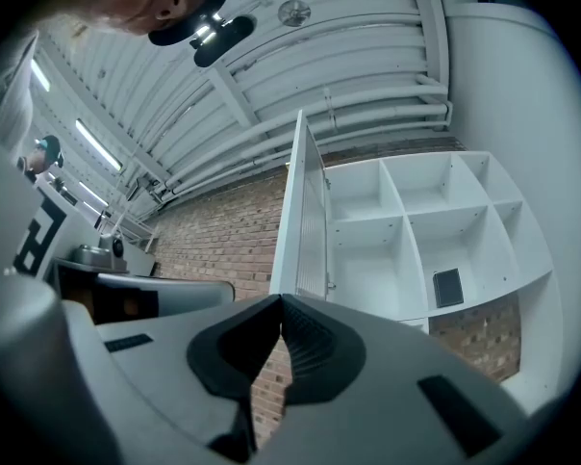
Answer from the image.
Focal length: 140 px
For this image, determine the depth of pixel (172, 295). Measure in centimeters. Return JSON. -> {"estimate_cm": 7.4}
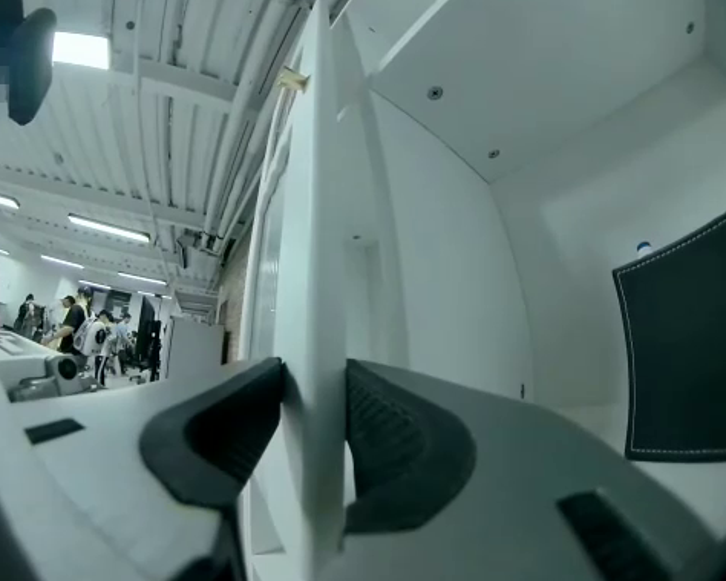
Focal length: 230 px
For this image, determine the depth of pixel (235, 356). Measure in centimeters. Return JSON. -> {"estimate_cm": 176.5}
